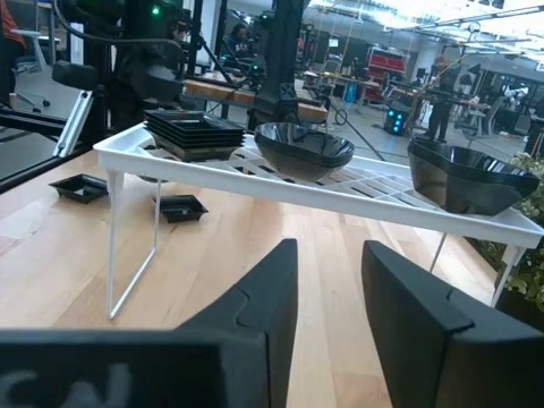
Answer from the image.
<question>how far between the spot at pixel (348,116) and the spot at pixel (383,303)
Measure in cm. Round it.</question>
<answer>422 centimetres</answer>
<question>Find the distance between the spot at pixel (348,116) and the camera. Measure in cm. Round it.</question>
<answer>410 centimetres</answer>
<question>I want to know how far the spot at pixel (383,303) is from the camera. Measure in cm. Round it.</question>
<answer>8 centimetres</answer>
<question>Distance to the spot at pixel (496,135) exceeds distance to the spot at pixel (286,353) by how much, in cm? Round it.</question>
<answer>389 centimetres</answer>
